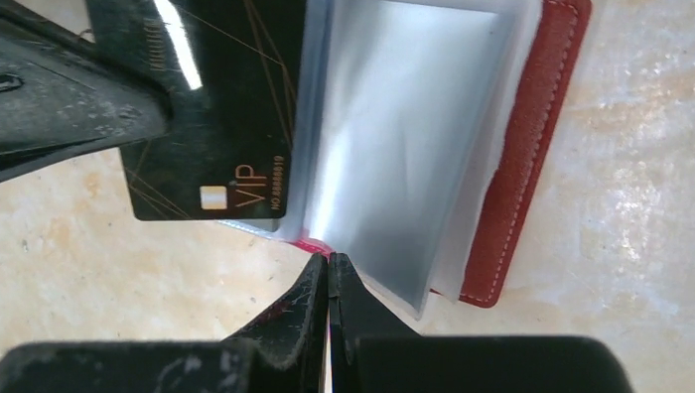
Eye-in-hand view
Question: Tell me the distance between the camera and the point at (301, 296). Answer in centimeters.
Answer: around 10.0 centimeters

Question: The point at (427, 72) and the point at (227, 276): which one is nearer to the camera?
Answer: the point at (427, 72)

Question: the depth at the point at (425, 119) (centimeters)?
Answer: around 13.3 centimeters

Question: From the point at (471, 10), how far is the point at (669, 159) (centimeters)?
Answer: around 7.2 centimeters

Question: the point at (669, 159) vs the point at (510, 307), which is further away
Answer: the point at (510, 307)

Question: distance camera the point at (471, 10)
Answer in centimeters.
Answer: around 12.1 centimeters

